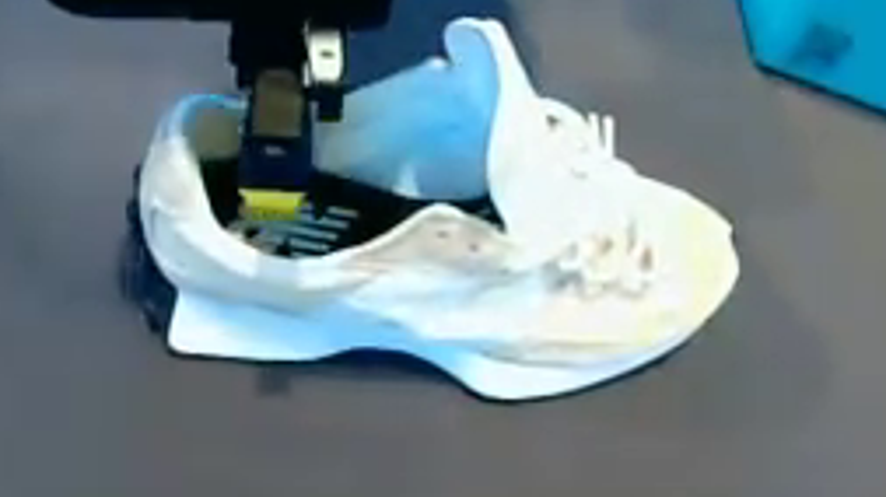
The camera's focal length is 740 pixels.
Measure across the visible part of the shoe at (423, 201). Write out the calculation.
Real span ~ 15.1 cm
Edge pixels: (388, 78), (480, 394)
Apparent span = sqrt((480 - 388)**2 + (394 - 78)**2) = 329 px
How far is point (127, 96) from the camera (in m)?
0.40
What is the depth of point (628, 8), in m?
0.48
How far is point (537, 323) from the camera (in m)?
0.32
